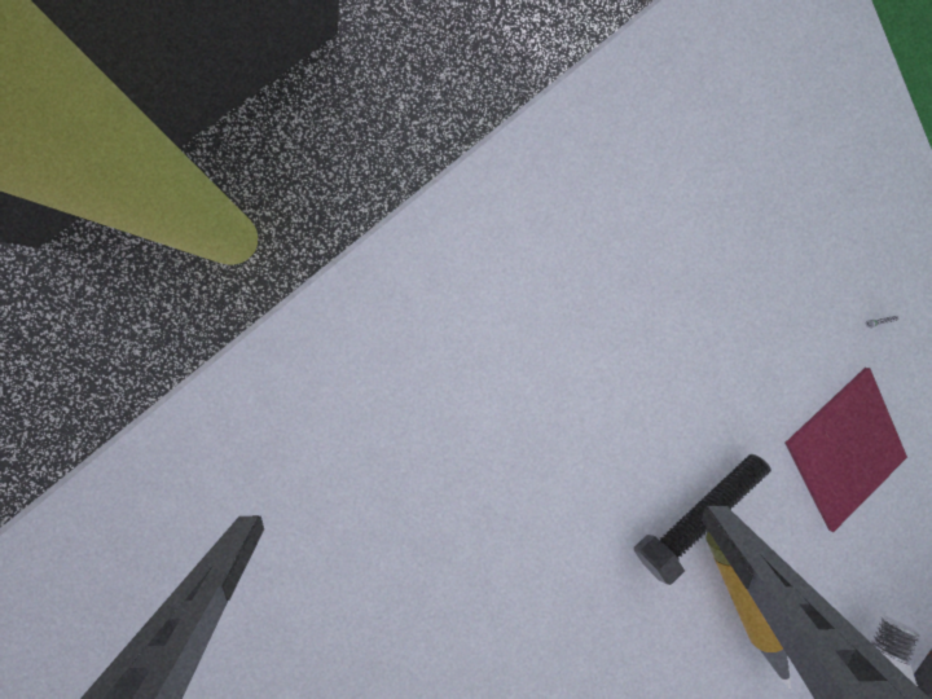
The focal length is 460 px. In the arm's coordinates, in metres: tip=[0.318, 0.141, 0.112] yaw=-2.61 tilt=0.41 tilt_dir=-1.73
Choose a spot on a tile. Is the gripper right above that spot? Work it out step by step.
Tile: at (847, 449)
Where the gripper would land: (418, 425)
Offset right in the image ≈ 0.235 m
Offset up in the image ≈ -0.035 m
Image right, in the arm's axes = (cos(yaw), sin(yaw)) = (cos(-2.61), sin(-2.61)) = (-0.862, -0.507)
Image up, in the arm's axes = (-sin(yaw), cos(yaw)) = (0.507, -0.862)
Move = offset right × image right + offset up × image up = 0.235 × (-0.862, -0.507) + (-0.035) × (0.507, -0.862) = (-0.220, -0.089) m
New position = tip + move = (0.318, 0.141) + (-0.220, -0.089) = (0.098, 0.052) m
Length of the move = √((-0.220)² + (-0.089)²) = 0.237 m
Lined up (within 0.02 m)? 0.237 ≥ 0.02, so no
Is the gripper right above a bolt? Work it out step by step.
Bolt: at (691, 524)
Where the gripper would land: (418, 425)
Offset right in the image ≈ 0.124 m
Offset up in the image ≈ -0.056 m
Image right, in the arm's axes = (cos(yaw), sin(yaw)) = (cos(-2.61), sin(-2.61)) = (-0.862, -0.507)
Image up, in the arm's axes = (-sin(yaw), cos(yaw)) = (0.507, -0.862)
Move = offset right × image right + offset up × image up = 0.124 × (-0.862, -0.507) + (-0.056) × (0.507, -0.862) = (-0.135, -0.015) m
New position = tip + move = (0.318, 0.141) + (-0.135, -0.015) = (0.183, 0.126) m
Length of the move = √((-0.135)² + (-0.015)²) = 0.136 m
Lined up (within 0.02 m)? 0.136 ≥ 0.02, so no
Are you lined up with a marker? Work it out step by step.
Marker: at (751, 616)
Where the gripper would land: (418, 425)
Offset right in the image ≈ 0.161 m
Offset up in the image ≈ -0.109 m
Image right, in the arm's axes = (cos(yaw), sin(yaw)) = (cos(-2.61), sin(-2.61)) = (-0.862, -0.507)
Image up, in the arm's axes = (-sin(yaw), cos(yaw)) = (0.507, -0.862)
Move = offset right × image right + offset up × image up = 0.161 × (-0.862, -0.507) + (-0.109) × (0.507, -0.862) = (-0.194, 0.012) m
New position = tip + move = (0.318, 0.141) + (-0.194, 0.012) = (0.124, 0.153) m
Length of the move = √((-0.194)² + 0.012²) = 0.194 m
Lined up (within 0.02 m)? 0.194 ≥ 0.02, so no
